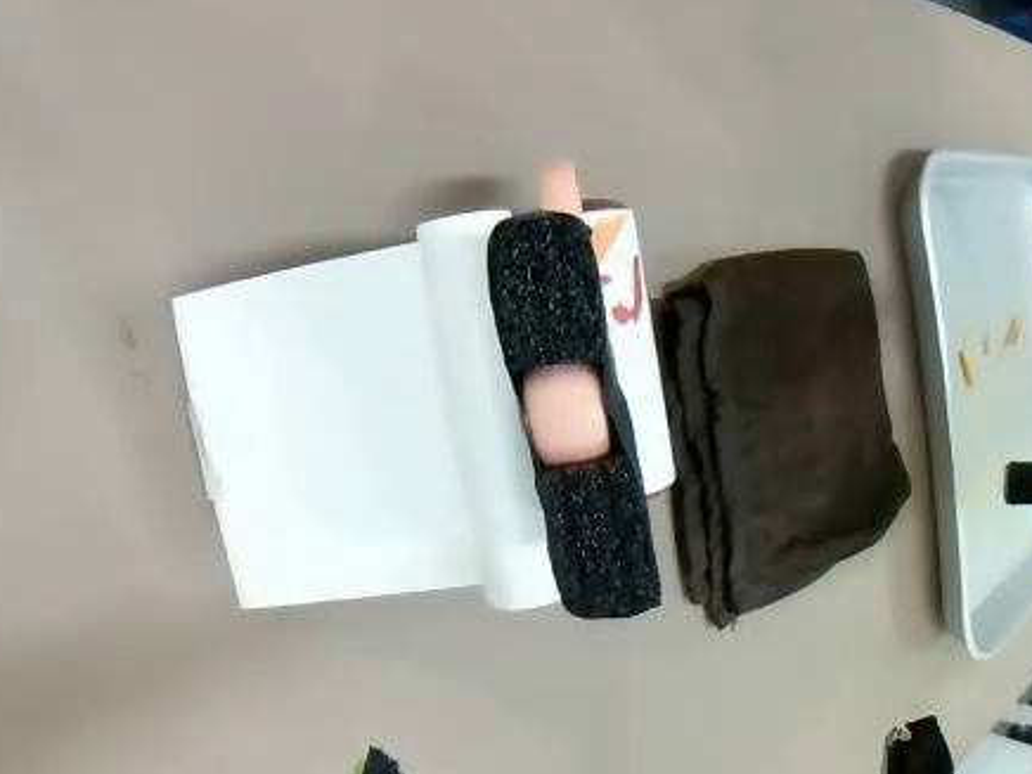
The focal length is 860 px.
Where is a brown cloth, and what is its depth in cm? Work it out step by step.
Location: (794, 484)
Opposite edges: (758, 253), (803, 586)
Apparent span = √((803 - 758)² + (586 - 253)²) = 336 px
Real span ≈ 17.5 cm
Depth = focal length × real span / apparent span = 860 × 17.5 / 336 = 44.8 cm
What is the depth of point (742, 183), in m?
0.409
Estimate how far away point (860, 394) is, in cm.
46.0
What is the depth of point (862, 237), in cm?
48.1
